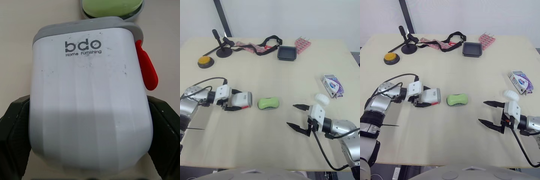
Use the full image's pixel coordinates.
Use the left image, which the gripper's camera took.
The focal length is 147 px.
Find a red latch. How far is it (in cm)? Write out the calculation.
Location: (147, 69)
Opposite edges: (139, 39), (153, 89)
Apparent span = √((153 - 139)² + (89 - 39)²) = 52 px
Physical span ≈ 3.3 cm
Distance from the camera = focal length · physical span / apparent span = 147 · 3.3 / 52 = 9.3 cm
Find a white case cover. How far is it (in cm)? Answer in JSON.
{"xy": [89, 94], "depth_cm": 6.7}
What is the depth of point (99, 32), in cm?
7.9
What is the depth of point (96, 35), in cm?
7.9
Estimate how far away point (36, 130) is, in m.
0.067
